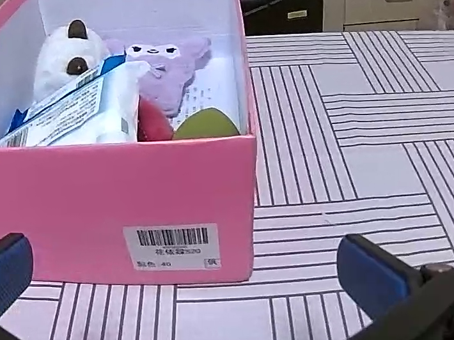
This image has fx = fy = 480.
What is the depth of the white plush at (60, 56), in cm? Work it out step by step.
Actual span: about 6.7 cm
Opposite edges: (35, 72), (97, 34)
Span in pixels = sqrt((97 - 35)^2 + (72 - 34)^2) = 73 px
Depth = focal length * actual span / span in pixels = 480 * 6.7 / 73 = 44.1 cm
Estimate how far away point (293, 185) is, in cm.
34.5
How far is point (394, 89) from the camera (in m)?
0.434
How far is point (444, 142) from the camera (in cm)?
36.2
